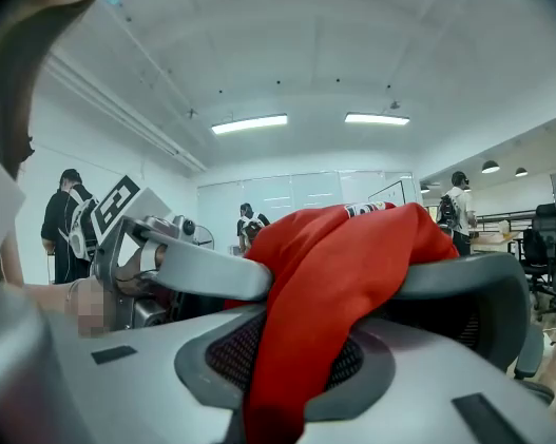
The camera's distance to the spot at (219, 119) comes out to 2.97 m.
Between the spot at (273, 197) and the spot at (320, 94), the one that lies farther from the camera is the spot at (273, 197).
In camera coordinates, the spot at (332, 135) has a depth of 3.44 m.
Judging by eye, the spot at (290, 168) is 3.48 m from the camera.
